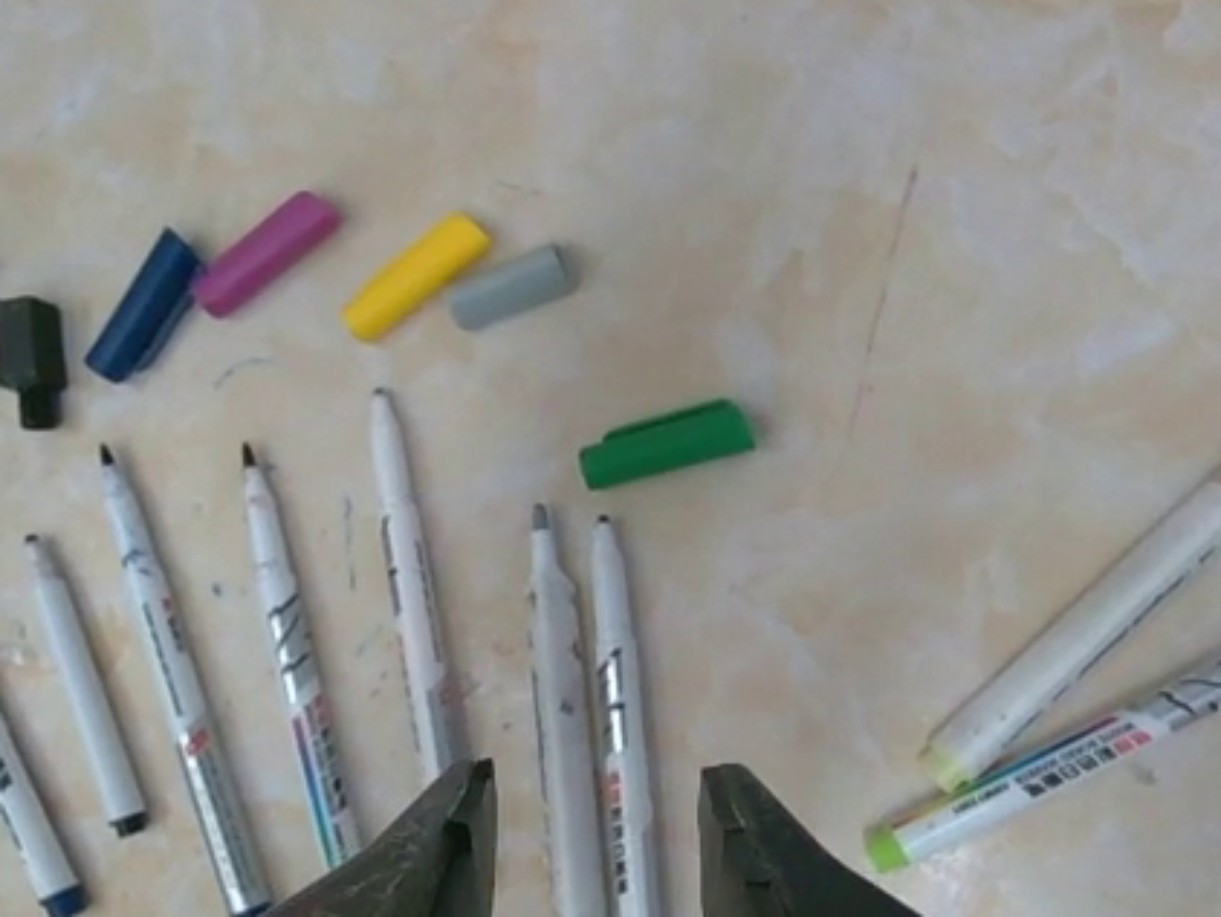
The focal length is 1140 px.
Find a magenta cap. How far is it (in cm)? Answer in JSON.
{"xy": [270, 253], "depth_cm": 28.8}
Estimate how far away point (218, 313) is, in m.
0.29
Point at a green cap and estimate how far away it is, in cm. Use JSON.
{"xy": [666, 444], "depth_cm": 27.2}
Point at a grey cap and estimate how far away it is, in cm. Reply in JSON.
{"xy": [510, 287], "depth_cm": 27.8}
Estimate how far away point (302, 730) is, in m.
0.29
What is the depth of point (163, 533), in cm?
30.2
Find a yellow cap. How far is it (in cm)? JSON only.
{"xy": [420, 270], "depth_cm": 28.1}
